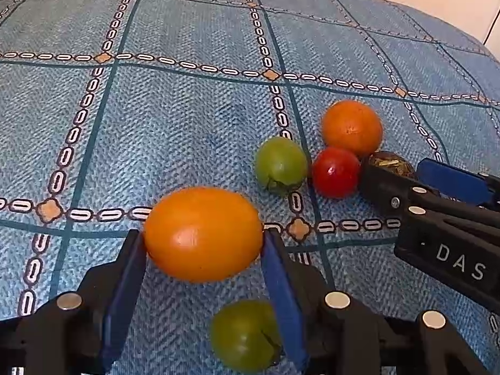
Question: Camera-wise, the blue bedspread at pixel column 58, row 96 or the red tomato, which is closer?
Answer: the red tomato

Question: How broad is the orange at pixel column 201, row 233 in mm?
Answer: 42 mm

